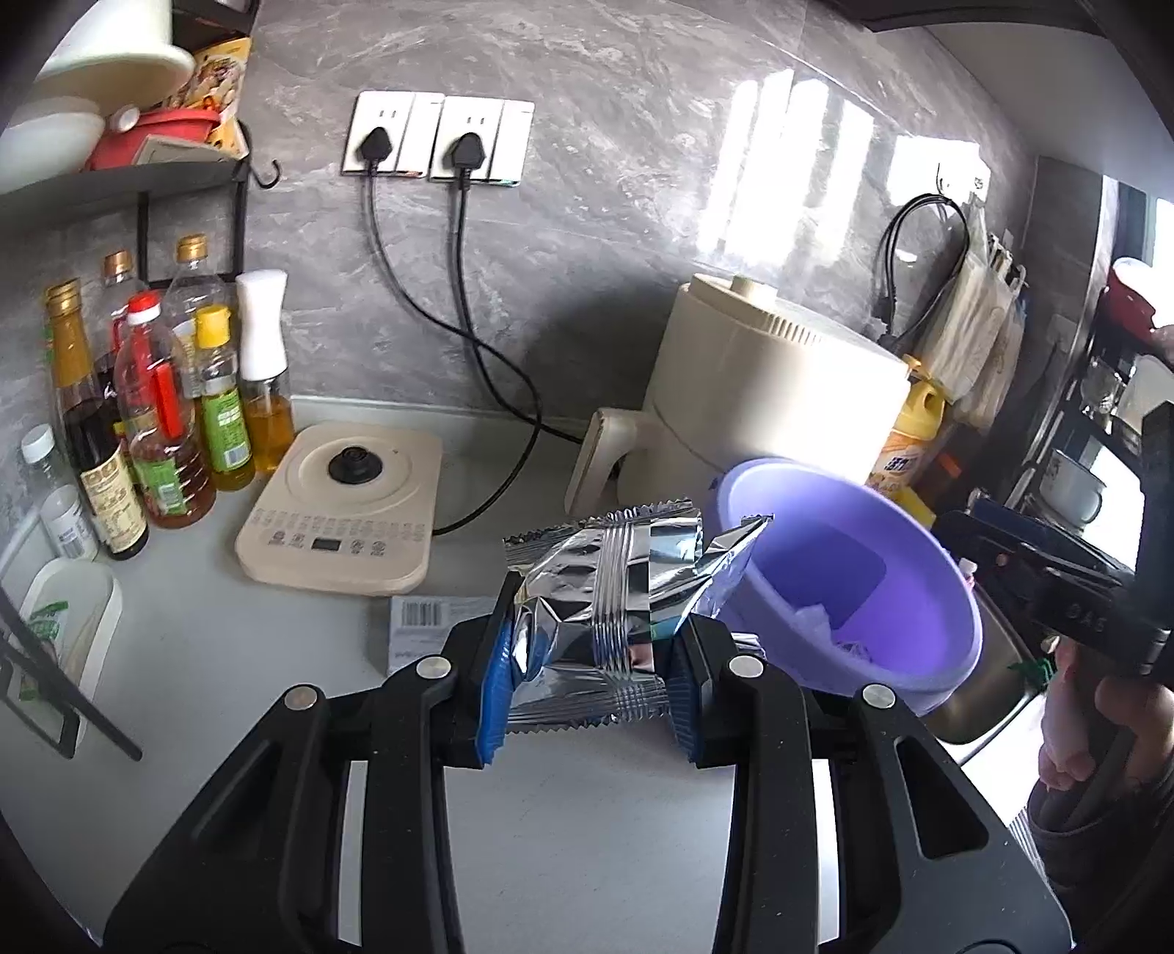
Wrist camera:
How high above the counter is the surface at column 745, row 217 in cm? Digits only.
31.9

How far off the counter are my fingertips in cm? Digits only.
18.7

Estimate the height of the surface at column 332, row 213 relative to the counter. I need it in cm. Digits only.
25.5

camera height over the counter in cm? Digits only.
28.6

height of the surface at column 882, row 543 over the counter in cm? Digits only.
13.3

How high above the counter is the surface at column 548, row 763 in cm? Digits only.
0.0

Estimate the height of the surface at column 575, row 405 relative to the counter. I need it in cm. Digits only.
6.2

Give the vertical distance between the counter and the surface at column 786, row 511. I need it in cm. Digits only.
12.5

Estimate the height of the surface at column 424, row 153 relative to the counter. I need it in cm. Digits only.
31.8

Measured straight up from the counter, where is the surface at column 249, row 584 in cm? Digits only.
0.0

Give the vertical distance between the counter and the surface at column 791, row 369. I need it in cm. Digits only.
21.9

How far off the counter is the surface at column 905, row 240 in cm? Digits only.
39.1

